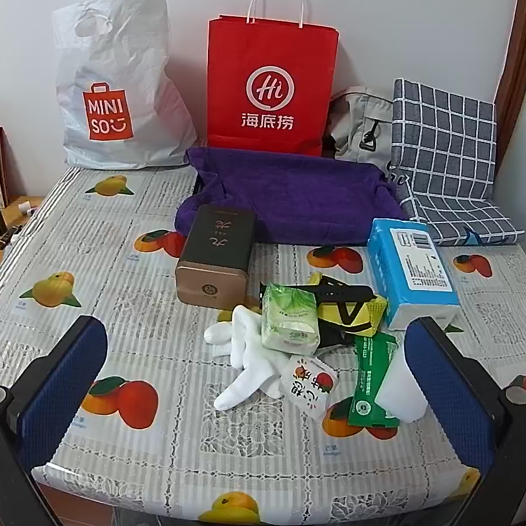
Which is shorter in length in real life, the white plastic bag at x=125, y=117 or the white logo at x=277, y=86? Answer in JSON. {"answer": "white logo"}
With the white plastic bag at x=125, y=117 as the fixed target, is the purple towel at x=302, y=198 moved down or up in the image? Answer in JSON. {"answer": "up"}
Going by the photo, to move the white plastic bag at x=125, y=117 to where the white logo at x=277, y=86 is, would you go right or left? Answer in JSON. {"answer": "right"}
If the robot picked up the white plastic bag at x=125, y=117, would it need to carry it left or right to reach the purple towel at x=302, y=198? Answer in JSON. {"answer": "right"}
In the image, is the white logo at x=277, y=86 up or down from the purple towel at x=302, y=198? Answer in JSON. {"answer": "up"}
